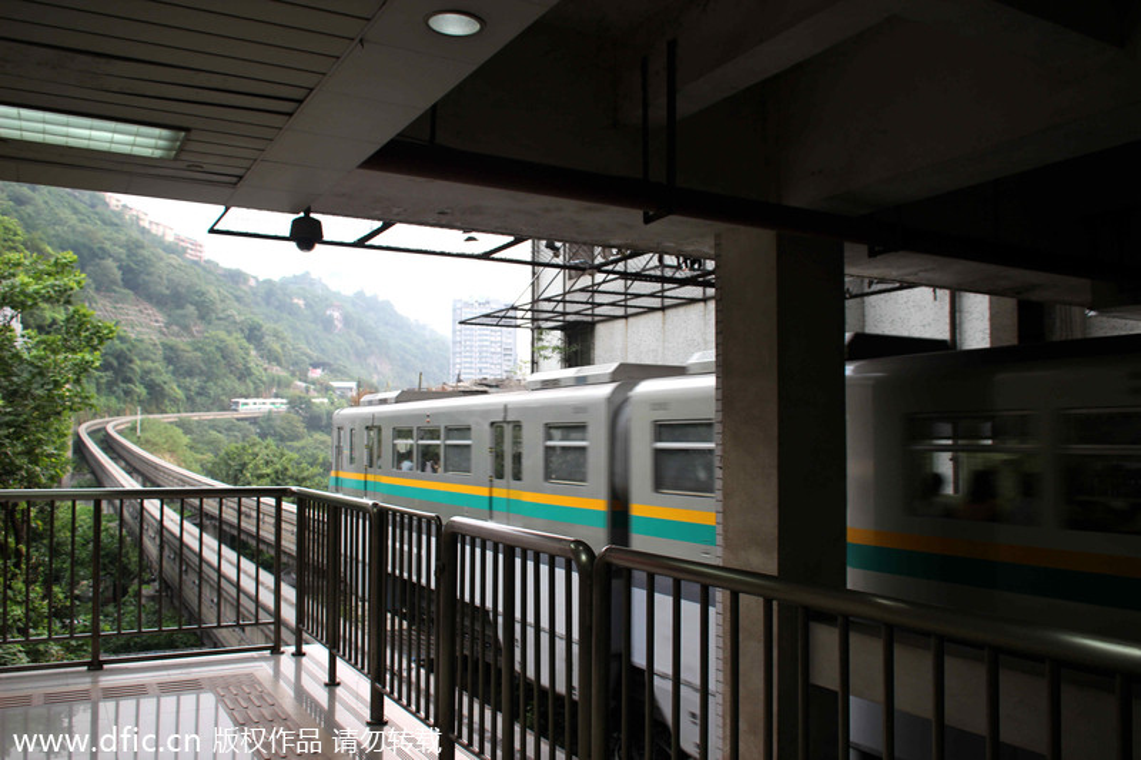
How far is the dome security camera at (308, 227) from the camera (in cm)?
559.0
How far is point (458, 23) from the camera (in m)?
2.648
